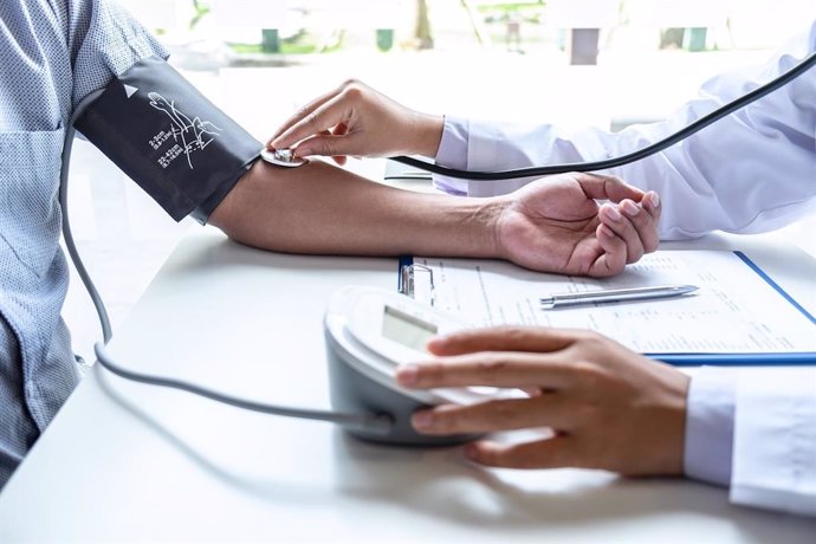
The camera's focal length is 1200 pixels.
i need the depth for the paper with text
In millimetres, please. 851 mm
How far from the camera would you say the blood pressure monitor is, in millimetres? 711 mm
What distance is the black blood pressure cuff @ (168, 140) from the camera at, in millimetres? 1001 mm
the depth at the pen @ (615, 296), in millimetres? 883 mm
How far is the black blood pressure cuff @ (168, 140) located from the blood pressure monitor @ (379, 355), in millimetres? 378 mm
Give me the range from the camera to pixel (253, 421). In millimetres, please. 754 mm
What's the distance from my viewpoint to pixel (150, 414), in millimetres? 759 mm
